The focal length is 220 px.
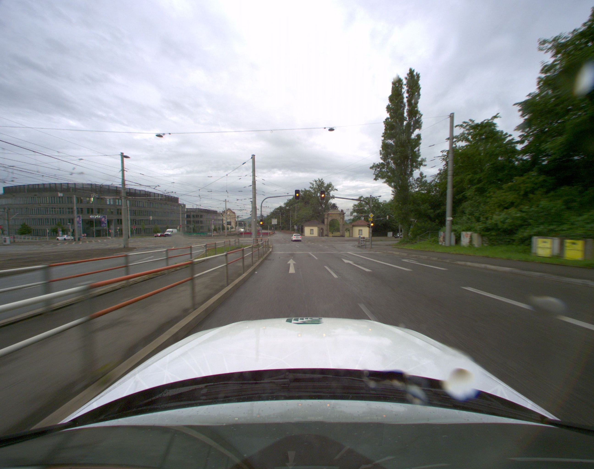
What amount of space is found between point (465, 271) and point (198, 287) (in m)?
10.0

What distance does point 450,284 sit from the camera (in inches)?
264

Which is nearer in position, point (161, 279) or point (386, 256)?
point (161, 279)

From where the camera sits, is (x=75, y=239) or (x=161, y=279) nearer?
(x=161, y=279)

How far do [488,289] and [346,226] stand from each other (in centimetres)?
6606

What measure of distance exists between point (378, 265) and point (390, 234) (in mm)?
68007

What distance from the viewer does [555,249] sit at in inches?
398

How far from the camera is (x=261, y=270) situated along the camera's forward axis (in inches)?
387

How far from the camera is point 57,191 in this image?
258 ft

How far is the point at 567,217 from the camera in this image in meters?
12.1

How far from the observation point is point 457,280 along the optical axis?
7.30 metres

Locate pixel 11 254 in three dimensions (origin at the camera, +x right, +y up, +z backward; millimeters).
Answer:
(-23876, -1769, -18326)

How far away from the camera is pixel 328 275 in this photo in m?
8.55

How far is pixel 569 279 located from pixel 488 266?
107 inches

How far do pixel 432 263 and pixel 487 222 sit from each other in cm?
772

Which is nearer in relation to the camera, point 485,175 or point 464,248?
point 464,248

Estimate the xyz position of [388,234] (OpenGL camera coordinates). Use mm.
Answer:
(29148, -460, -74049)

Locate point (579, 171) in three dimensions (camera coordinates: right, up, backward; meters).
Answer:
(20.11, 4.37, -16.06)

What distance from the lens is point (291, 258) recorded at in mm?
14863

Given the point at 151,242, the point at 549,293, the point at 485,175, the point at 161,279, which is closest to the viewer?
the point at 549,293

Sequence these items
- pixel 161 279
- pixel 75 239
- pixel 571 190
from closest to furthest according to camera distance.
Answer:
pixel 161 279 → pixel 571 190 → pixel 75 239

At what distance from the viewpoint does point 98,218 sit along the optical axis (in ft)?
258

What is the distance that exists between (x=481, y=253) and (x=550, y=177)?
948cm
